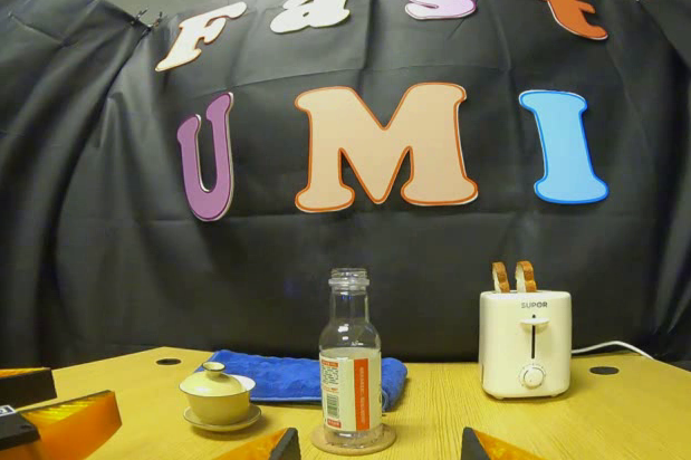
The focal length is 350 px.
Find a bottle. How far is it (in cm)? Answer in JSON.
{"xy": [348, 343], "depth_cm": 31.9}
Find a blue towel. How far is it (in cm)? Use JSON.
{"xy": [288, 376], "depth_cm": 48.6}
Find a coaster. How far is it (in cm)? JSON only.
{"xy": [318, 432], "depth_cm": 34.5}
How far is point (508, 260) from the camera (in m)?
0.64
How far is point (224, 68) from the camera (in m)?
0.69
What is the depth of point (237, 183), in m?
0.68
